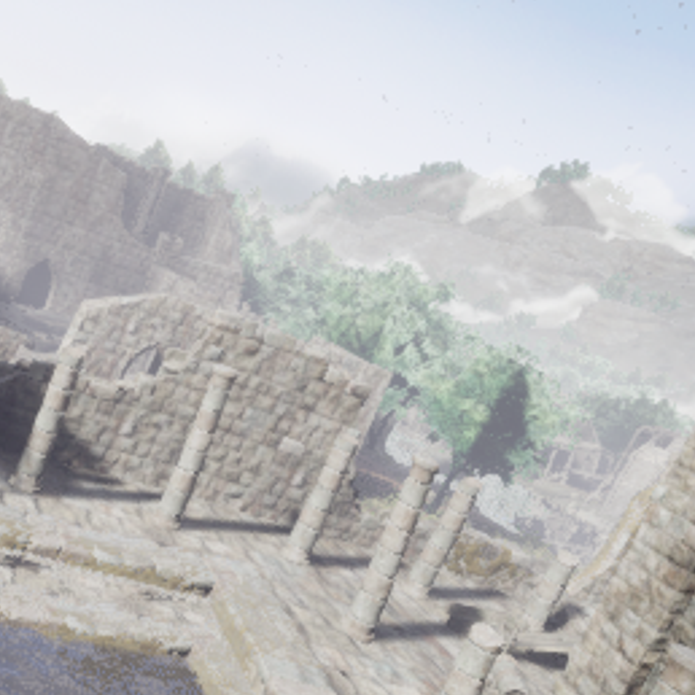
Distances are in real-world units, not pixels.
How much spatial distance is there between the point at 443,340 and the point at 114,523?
44.9 m

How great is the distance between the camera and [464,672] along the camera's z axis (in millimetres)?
14646

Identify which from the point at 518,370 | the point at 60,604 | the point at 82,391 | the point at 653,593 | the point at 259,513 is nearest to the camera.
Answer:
the point at 60,604

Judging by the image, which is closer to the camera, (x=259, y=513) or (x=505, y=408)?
(x=259, y=513)

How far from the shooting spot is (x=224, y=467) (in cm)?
2257

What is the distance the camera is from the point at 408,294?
60612 mm

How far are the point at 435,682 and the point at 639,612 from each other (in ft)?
13.8

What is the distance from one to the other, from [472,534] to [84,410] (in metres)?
12.3

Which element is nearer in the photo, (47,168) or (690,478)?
(690,478)

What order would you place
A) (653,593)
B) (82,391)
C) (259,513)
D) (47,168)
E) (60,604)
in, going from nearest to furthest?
(60,604), (653,593), (82,391), (259,513), (47,168)

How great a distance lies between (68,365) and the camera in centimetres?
1763

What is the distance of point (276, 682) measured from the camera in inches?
535

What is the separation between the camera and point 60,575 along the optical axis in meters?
15.5

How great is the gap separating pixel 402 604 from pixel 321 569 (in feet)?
6.98

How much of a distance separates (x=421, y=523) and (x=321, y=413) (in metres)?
4.88

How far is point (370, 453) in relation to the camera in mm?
59302

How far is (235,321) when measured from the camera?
2232cm

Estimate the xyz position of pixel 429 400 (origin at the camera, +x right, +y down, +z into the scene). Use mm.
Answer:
(3477, 2708, 42937)

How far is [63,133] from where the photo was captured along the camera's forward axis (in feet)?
160

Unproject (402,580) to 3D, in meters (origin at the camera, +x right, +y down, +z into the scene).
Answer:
(1.31, 6.32, 23.51)

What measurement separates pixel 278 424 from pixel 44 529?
8.31m

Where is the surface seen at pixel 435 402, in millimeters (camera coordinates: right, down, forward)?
(3719, 2832, 42887)

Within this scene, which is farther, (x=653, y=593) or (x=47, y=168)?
(x=47, y=168)
